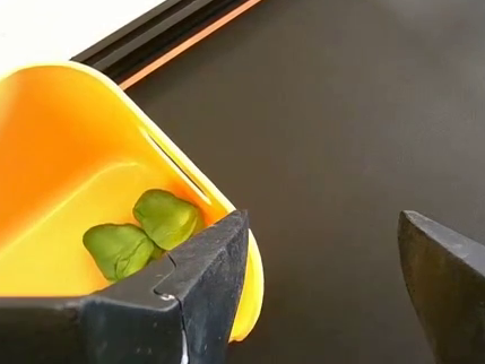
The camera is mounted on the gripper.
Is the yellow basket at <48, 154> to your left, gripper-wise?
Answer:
yes
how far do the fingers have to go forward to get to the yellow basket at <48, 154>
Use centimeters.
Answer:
roughly 9 cm
